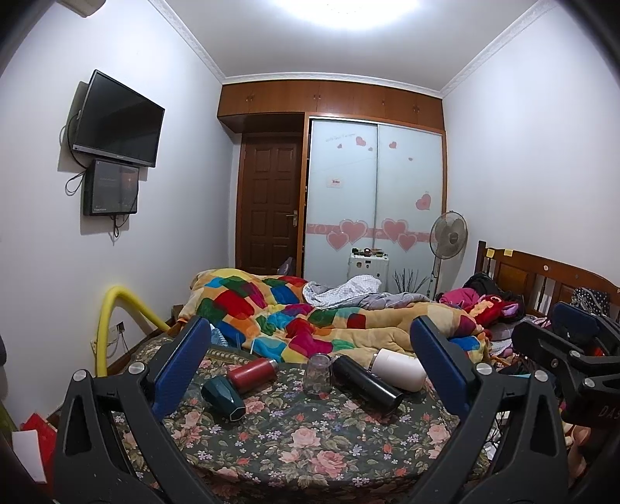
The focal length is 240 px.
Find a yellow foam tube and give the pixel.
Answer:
[104, 323]

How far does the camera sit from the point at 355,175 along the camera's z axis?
2.355 m

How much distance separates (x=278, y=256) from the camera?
312.9 cm

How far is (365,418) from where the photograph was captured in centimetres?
40.6

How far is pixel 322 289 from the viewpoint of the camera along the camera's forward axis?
1.355 meters

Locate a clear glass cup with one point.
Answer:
(317,372)

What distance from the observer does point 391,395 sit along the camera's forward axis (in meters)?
0.405

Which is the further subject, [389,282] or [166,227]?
[389,282]

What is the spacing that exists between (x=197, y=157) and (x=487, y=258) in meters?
2.745

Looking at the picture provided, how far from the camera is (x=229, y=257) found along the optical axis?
10.420ft

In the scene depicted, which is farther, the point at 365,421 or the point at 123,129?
the point at 123,129

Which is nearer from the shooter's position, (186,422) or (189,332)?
(189,332)

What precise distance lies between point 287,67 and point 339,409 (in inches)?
111.87

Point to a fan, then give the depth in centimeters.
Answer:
(447,236), 183.3 centimeters

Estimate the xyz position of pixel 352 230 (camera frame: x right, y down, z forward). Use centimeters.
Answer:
(43.0, -20.4, 242.7)

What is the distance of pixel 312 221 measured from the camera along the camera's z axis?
2446mm

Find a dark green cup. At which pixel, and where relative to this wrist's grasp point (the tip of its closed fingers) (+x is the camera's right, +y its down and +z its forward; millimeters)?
(224, 394), offset (-175, 256, 263)

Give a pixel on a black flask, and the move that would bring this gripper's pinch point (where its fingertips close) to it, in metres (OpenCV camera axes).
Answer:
(365, 383), offset (0.122, 0.260, 0.328)

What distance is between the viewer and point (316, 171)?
237.7 cm

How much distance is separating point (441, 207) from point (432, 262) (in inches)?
24.49

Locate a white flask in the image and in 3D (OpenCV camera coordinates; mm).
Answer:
(396, 372), at (201, 287, 479)

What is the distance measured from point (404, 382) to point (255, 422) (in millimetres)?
344

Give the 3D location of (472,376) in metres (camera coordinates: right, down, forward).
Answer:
(0.058, 0.046, 0.062)
